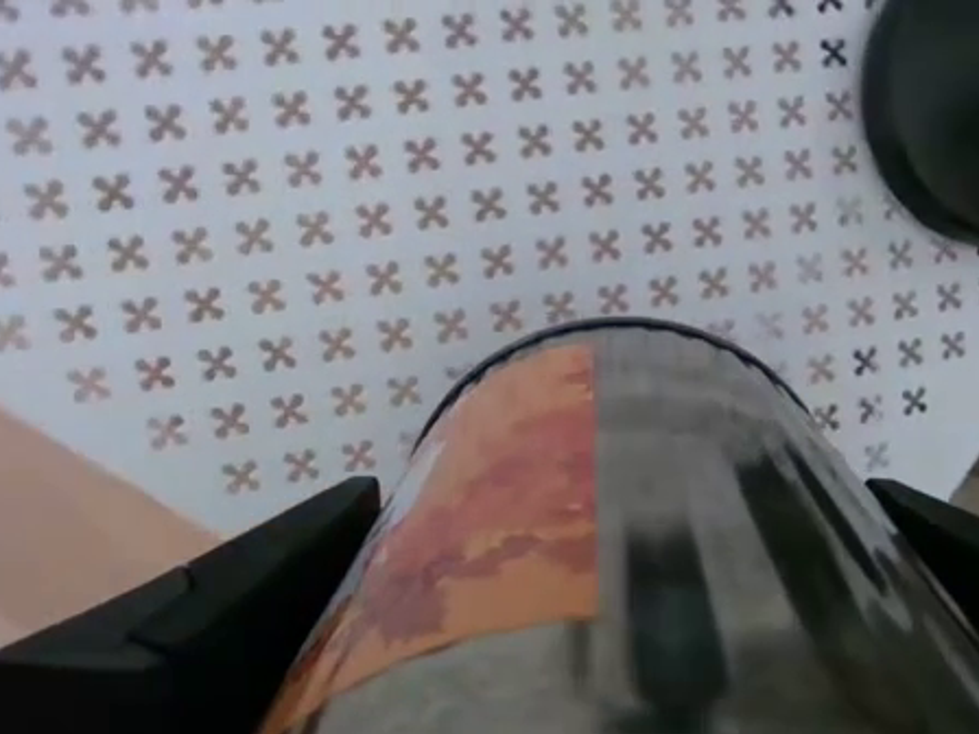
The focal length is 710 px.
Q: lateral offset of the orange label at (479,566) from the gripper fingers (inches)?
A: 0.7in to the left, roughly.
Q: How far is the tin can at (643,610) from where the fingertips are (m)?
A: That's about 0.054m.
